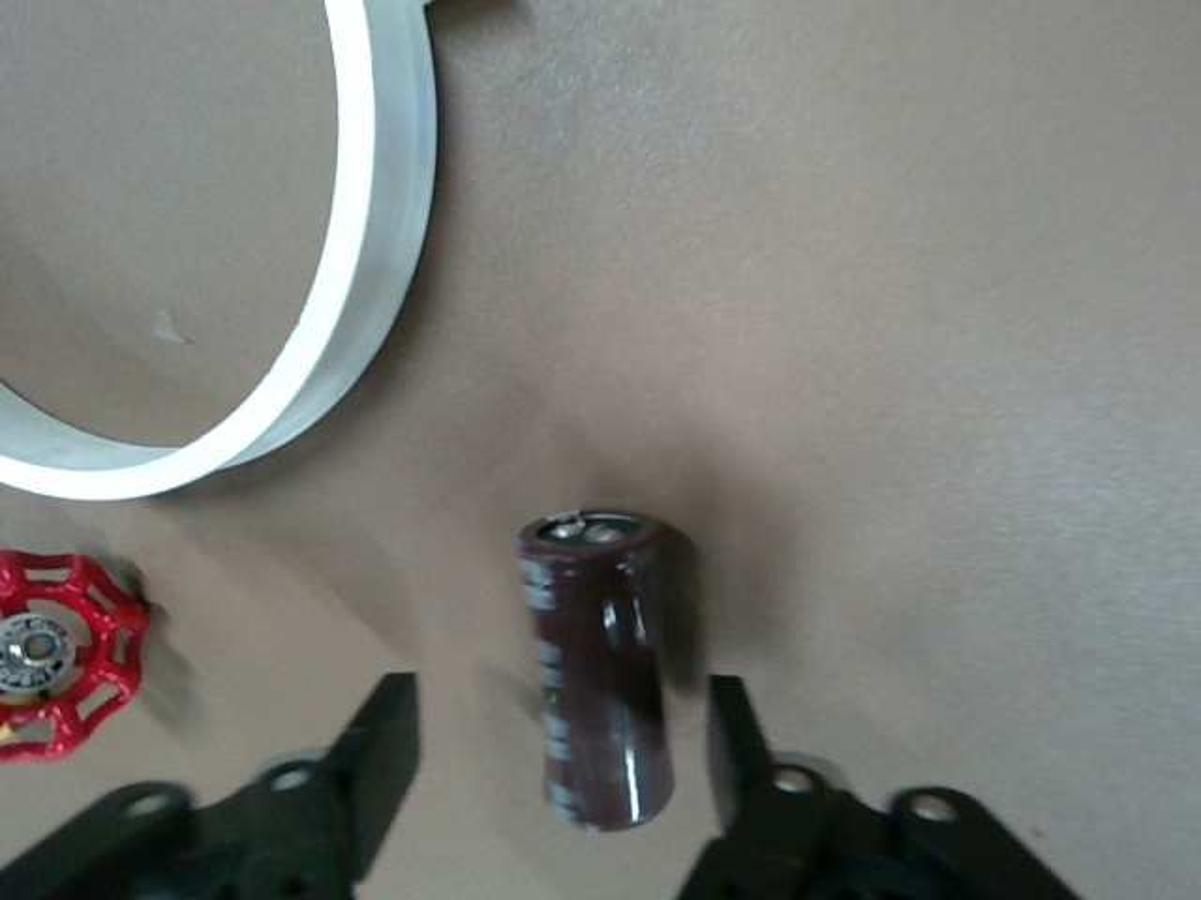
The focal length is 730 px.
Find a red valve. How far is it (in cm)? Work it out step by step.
Pixel: (72, 629)
Edges: (74, 555), (74, 749)
Apparent span = 749 − 555 = 194 px
Real span ≈ 4.8 cm
Distance from the camera = focal length × real span / apparent span = 730 × 4.8 / 194 = 18.1 cm
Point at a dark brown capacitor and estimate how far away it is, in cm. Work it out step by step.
Pixel: (590, 561)
Edges: (590, 510), (602, 829)
Apparent span = √((602 − 590)² + (829 − 510)²) = 319 px
Real span ≈ 6.7 cm
Distance from the camera = focal length × real span / apparent span = 730 × 6.7 / 319 = 15.3 cm
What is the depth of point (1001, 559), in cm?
15.0
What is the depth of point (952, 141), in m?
0.134
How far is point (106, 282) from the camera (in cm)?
17.9
